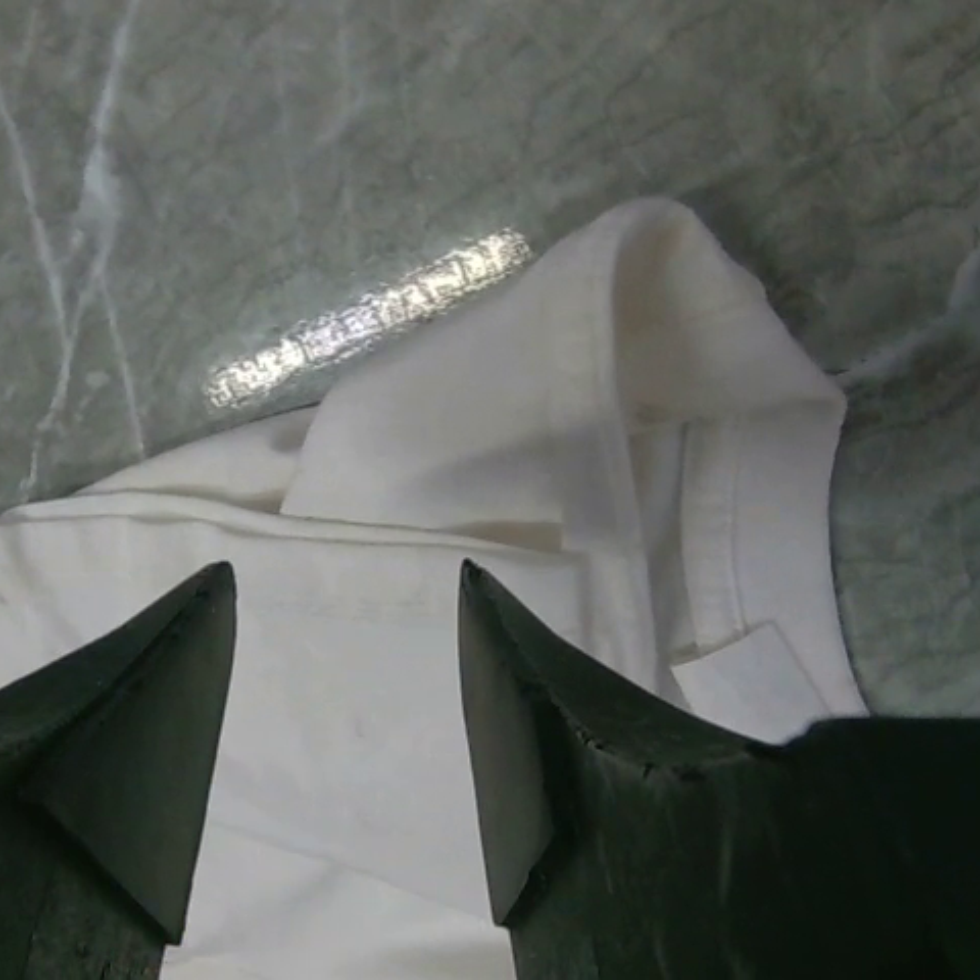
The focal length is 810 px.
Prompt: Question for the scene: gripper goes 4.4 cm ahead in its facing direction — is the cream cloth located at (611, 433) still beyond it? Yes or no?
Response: no

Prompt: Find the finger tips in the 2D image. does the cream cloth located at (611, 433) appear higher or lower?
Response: higher

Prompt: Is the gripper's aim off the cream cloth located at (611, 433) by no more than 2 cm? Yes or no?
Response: no

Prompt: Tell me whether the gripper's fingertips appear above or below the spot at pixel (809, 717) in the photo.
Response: above

